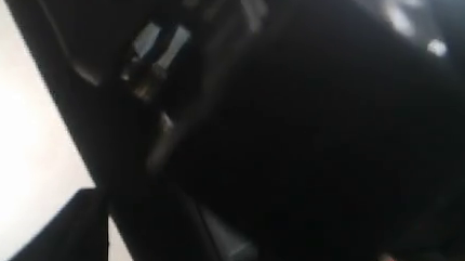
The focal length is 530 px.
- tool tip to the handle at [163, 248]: 1.5 cm
